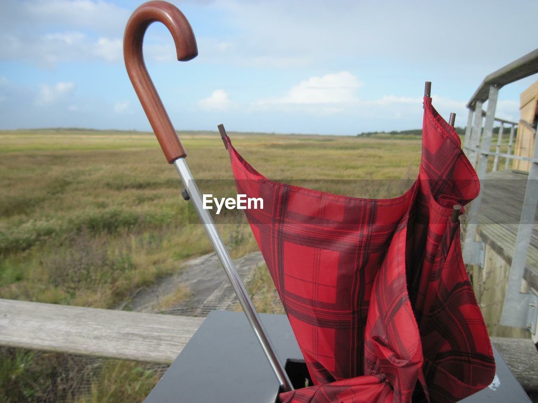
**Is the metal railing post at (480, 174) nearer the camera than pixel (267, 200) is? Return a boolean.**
False

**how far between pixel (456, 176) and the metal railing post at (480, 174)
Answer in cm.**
221.6 centimeters.

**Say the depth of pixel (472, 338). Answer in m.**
1.094 meters.

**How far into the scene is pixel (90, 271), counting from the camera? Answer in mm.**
3981 millimeters.

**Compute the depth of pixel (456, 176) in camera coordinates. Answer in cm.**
109.2 centimeters.

